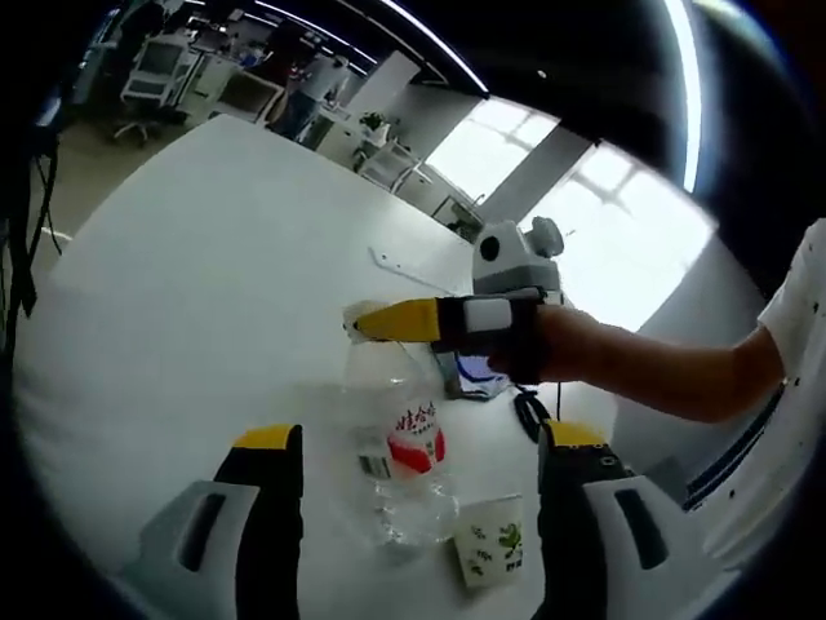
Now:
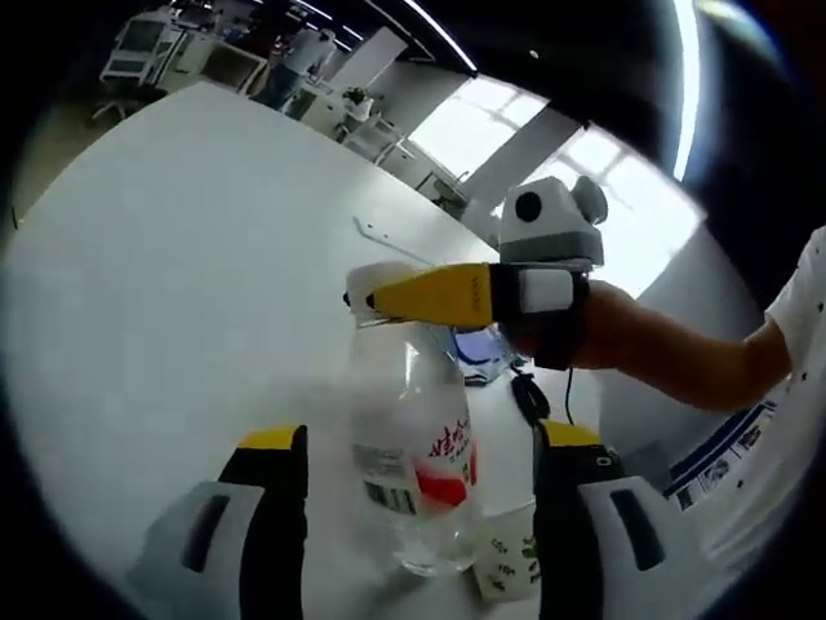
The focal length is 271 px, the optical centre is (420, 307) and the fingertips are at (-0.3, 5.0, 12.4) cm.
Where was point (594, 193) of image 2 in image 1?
[547, 232]
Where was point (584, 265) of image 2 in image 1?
[531, 293]
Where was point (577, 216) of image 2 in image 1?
[530, 253]
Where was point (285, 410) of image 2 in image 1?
[295, 407]
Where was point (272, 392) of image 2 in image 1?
[285, 393]
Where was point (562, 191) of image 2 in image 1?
[518, 233]
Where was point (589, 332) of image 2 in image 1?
[551, 351]
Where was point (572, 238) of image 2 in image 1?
[522, 271]
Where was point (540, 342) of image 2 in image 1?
[510, 361]
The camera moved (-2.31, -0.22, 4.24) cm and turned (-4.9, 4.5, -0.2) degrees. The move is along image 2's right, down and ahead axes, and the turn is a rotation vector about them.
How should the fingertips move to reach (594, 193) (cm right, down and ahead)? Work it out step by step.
Match in image 1: (547, 232)
Lens distortion: too large to triangulate
Estimated depth ≈ 15.7 cm
Right of the camera ≈ 12.8 cm
Down from the camera ≈ -8.4 cm
Offset = (right, down, depth) - fingertips = (12.8, -8.4, 15.7) - (-0.3, 5.0, 12.4) = (13.1, -13.4, 3.3) cm
If I closed now, would that point be between the fingertips? no
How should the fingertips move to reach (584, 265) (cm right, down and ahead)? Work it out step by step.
Match in image 1: (531, 293)
Lens distortion: too large to triangulate
Estimated depth ≈ 15.0 cm
Right of the camera ≈ 10.5 cm
Down from the camera ≈ -2.7 cm
Offset = (right, down, depth) - fingertips = (10.5, -2.7, 15.0) - (-0.3, 5.0, 12.4) = (10.8, -7.7, 2.6) cm
If I closed now, would that point be between the fingertips? no
